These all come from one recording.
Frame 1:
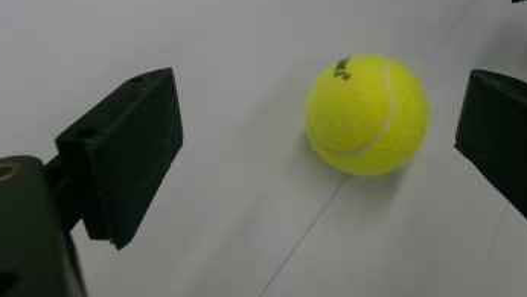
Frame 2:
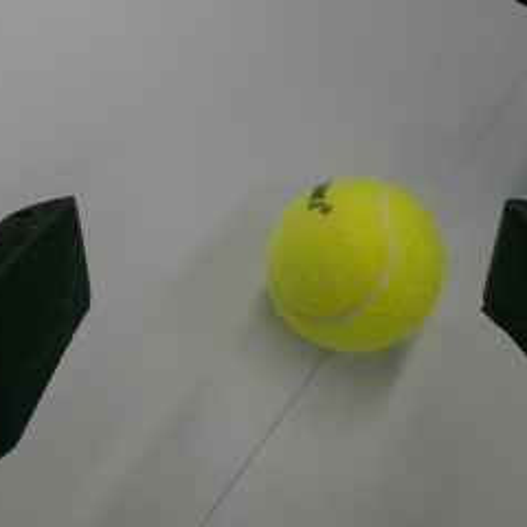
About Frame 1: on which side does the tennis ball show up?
right
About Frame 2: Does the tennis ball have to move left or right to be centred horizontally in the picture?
left
